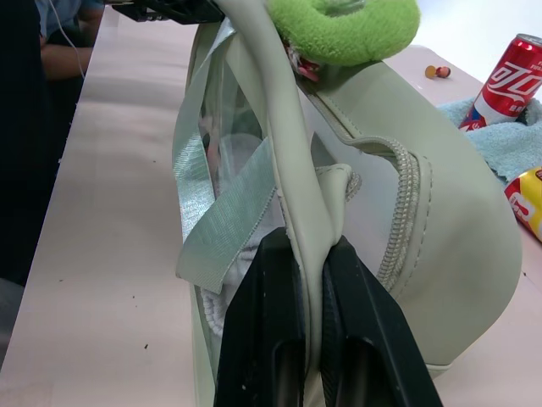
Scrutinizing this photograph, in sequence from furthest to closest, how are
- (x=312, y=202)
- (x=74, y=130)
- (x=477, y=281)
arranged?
1. (x=74, y=130)
2. (x=477, y=281)
3. (x=312, y=202)

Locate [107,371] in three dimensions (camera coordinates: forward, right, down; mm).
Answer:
(173, -84, 89)

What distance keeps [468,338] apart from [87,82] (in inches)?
17.36

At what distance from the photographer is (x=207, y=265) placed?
129 mm

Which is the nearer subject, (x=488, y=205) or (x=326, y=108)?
(x=488, y=205)

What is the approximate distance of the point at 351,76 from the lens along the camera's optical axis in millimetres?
121

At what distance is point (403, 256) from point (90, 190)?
253 mm

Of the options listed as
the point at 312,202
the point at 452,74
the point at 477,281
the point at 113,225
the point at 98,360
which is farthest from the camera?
the point at 452,74

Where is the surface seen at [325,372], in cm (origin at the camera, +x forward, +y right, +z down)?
(6.5, 1.2, 3.3)

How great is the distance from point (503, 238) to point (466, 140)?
31 mm

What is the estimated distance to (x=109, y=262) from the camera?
0.22m

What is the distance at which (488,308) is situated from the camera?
0.10 metres

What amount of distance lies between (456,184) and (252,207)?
0.191 ft

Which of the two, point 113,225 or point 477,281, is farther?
point 113,225

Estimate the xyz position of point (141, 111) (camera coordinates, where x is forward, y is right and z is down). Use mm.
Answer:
(368, -139, -102)

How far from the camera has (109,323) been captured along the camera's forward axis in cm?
19.2

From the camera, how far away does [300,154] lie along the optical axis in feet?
0.28

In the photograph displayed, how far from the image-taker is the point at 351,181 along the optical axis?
3.72 inches

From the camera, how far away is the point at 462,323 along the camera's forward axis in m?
0.11

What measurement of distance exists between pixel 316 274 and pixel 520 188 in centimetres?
36.2

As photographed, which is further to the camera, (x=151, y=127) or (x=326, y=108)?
(x=151, y=127)

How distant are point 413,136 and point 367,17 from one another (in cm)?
4.8

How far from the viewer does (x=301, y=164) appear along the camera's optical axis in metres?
0.08
